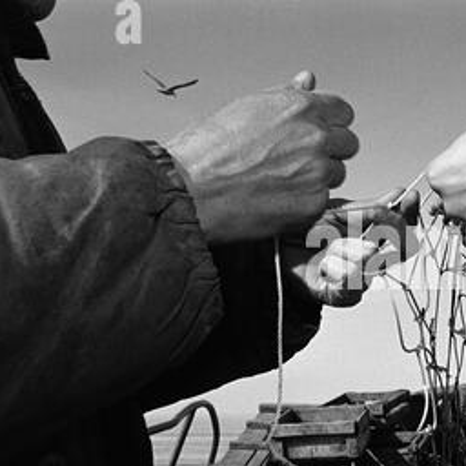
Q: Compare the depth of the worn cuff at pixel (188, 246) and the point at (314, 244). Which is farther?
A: The point at (314, 244).
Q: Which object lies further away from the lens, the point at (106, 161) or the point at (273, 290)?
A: The point at (273, 290).
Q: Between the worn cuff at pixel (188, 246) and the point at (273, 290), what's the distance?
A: 241 mm.
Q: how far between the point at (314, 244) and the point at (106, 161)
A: 232 mm.
